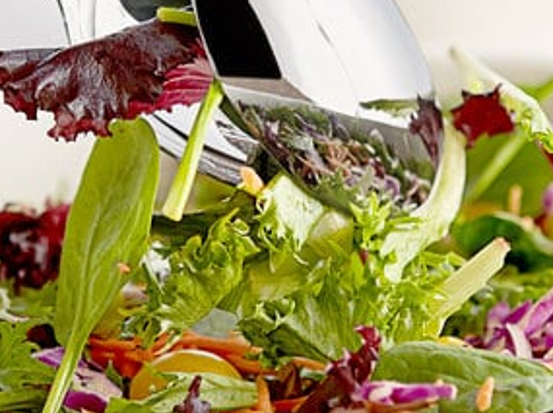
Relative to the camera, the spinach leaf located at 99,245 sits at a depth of 76.2 cm.
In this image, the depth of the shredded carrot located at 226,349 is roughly 76.0 cm.
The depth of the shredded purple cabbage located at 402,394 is 71.5 cm.
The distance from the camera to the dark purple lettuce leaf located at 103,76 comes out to 75.1 cm.
